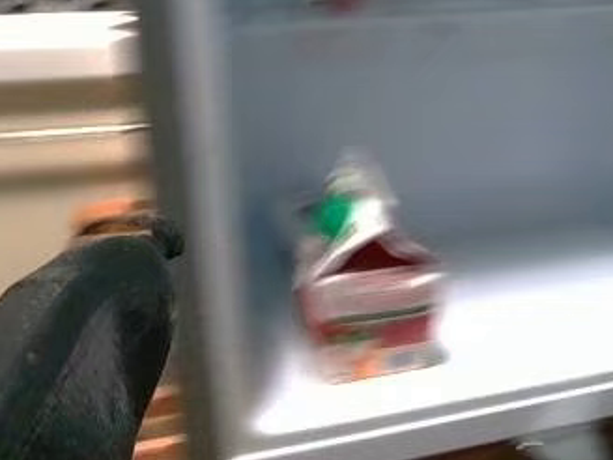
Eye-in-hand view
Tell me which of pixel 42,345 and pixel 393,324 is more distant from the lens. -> pixel 393,324
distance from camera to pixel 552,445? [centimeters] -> 41.9 centimeters
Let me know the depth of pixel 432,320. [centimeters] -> 41.6 centimeters
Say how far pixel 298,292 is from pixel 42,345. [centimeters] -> 37.7 centimeters
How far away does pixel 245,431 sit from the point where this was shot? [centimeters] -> 39.3 centimeters
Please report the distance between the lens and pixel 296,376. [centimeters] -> 42.9 centimeters
